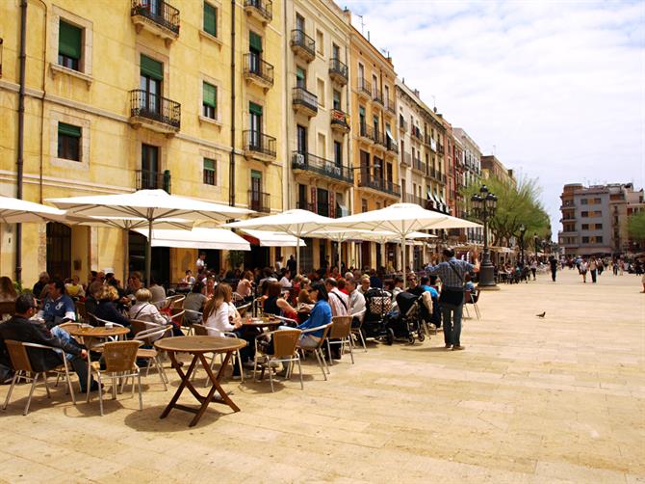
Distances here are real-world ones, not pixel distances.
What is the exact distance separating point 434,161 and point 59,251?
38.5 meters

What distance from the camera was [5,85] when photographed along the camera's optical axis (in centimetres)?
1264

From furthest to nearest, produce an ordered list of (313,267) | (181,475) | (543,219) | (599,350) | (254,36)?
(543,219) → (313,267) → (254,36) → (599,350) → (181,475)

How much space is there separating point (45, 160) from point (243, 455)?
41.3 ft

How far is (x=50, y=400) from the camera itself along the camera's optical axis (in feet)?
17.4

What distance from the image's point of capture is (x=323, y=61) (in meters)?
27.8

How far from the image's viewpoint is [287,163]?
79.1 ft

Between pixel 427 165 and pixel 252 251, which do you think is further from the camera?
pixel 427 165

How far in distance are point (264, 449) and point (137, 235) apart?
1443 centimetres

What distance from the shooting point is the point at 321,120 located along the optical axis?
27.3 metres

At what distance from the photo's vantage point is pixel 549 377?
6281mm

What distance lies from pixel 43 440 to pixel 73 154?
12.1 m

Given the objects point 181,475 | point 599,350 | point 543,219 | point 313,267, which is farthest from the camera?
point 543,219

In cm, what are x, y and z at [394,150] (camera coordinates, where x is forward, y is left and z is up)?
(3625, -531, 673)

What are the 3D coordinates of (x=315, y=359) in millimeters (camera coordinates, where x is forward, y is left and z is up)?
(7578, 112, -1809)

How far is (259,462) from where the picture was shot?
3662 mm

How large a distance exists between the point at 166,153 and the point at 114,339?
39.8 ft

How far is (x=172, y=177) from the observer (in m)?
17.5

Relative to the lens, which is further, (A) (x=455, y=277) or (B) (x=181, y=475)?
(A) (x=455, y=277)

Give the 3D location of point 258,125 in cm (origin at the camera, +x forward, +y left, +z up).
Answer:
(2245, 293, 532)

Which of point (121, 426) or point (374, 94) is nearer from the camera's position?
point (121, 426)

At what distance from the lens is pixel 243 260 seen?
66.9 ft

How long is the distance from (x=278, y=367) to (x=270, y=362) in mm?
1317
